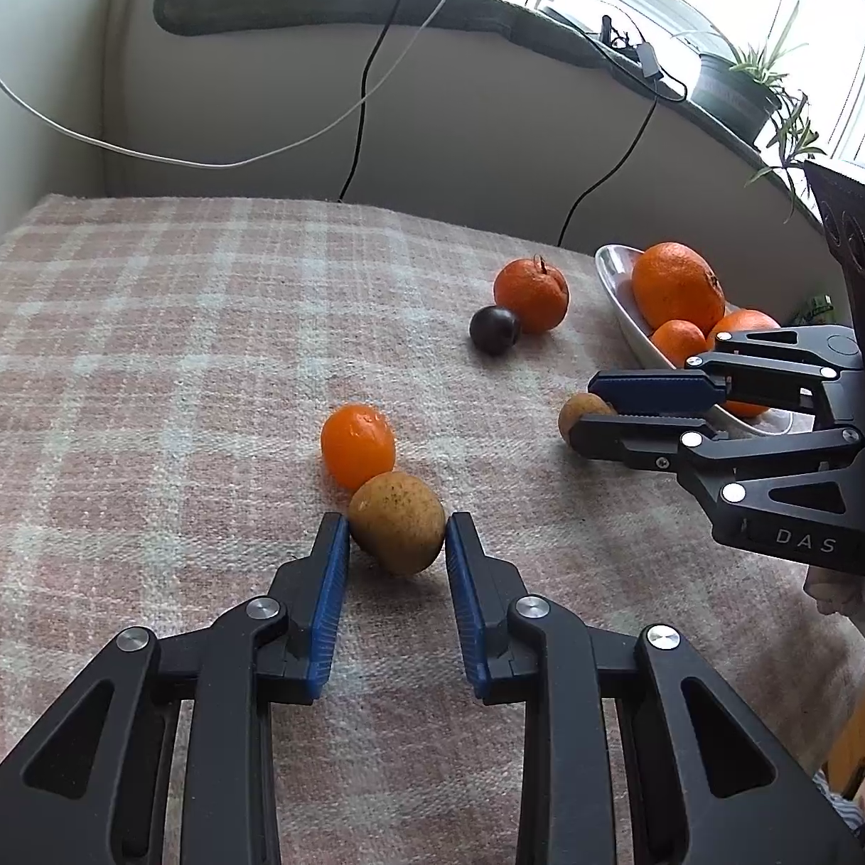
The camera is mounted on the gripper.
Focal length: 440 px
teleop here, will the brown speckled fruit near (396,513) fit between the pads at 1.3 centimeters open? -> no
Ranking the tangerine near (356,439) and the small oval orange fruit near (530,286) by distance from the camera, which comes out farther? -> the small oval orange fruit
